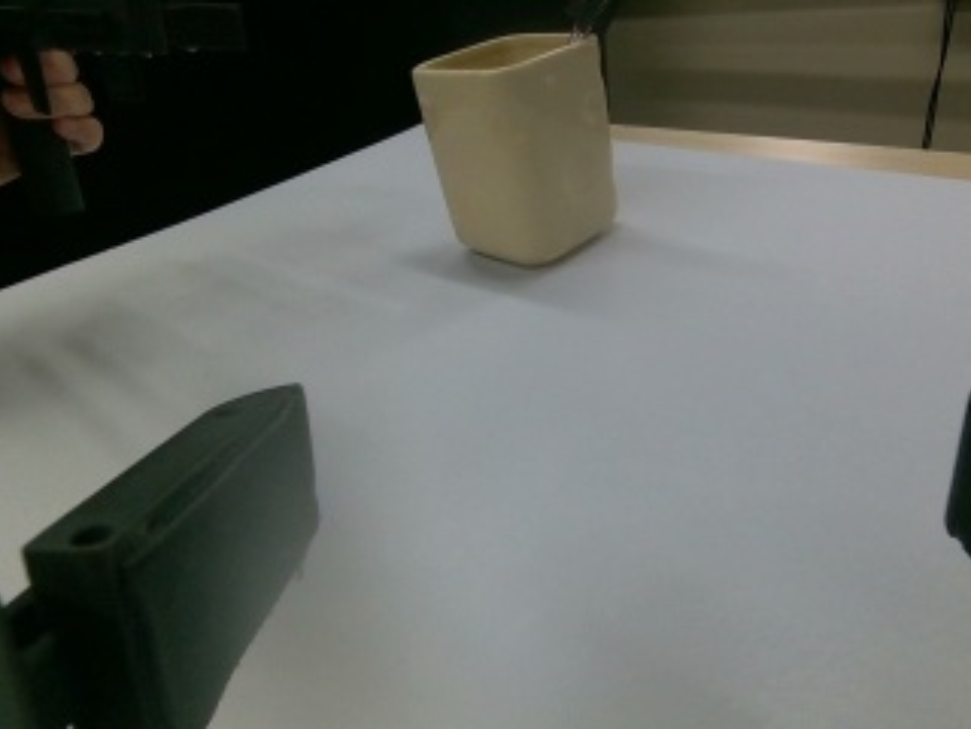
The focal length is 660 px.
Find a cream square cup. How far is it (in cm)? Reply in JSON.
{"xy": [511, 92], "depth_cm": 31.7}
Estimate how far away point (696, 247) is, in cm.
36.7
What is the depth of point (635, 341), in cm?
30.2
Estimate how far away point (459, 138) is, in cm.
34.7
